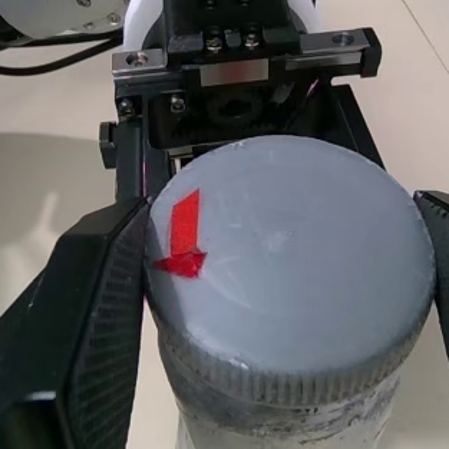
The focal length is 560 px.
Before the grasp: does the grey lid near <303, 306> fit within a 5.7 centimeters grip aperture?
Yes.

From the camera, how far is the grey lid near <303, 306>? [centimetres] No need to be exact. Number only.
8

